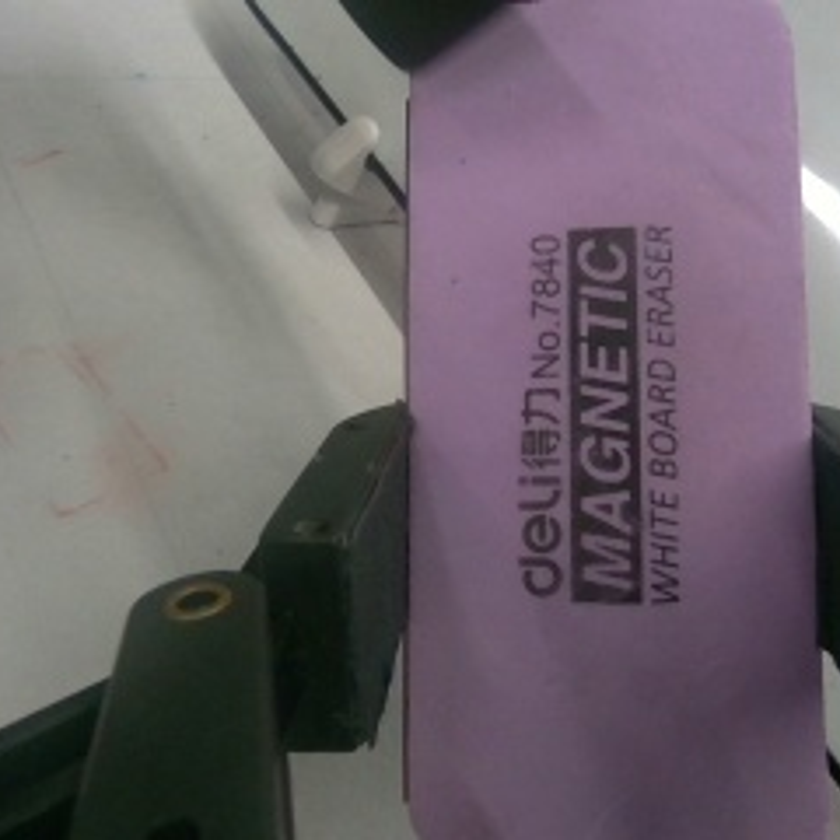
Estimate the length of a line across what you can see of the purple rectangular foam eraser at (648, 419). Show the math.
Actual span ≈ 4.3 cm
Opposite edges: (414, 419), (806, 419)
Span in pixels = 806 - 414 = 392 px
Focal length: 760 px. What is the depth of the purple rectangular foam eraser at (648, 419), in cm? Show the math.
Distance = focal length · actual span / span in pixels = 760 · 4.3 / 392 = 8.3 cm
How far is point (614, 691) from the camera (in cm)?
8.0
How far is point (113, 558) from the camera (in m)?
0.154
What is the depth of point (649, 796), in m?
0.080
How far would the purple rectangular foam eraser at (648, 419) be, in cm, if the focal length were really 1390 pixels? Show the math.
Distance = focal length · actual span / span in pixels = 1390 · 4.3 / 392 = 15.2 cm
